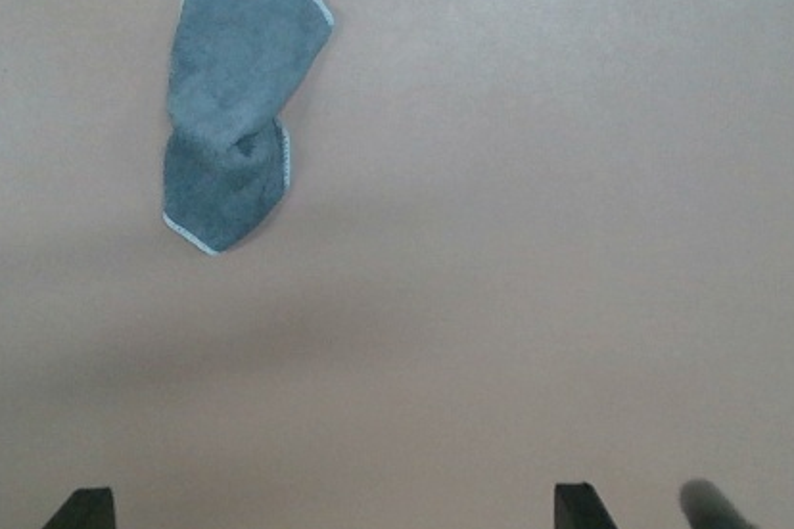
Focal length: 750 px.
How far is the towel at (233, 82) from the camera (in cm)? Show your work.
Actual size ≈ 9.9 cm
Endpoints: (170, 65), (288, 98)
Size in pixels = √((288 − 170)² + (98 − 65)²) = 123 px
Depth = focal length × actual size / size in pixels = 750 × 9.9 / 123 = 60.4 cm
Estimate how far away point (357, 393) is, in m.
0.645
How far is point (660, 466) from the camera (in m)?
0.657
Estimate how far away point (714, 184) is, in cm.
61.4
